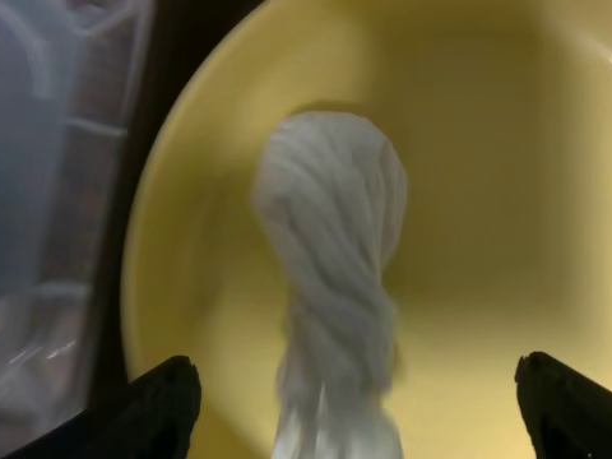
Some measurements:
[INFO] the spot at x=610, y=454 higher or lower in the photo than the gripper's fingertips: Lower.
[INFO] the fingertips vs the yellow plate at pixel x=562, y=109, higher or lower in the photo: Lower.
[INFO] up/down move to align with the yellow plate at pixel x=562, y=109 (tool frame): Up 5.0 cm.
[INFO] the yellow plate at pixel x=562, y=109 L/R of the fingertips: Right.
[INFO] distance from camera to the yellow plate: 13.0 cm.
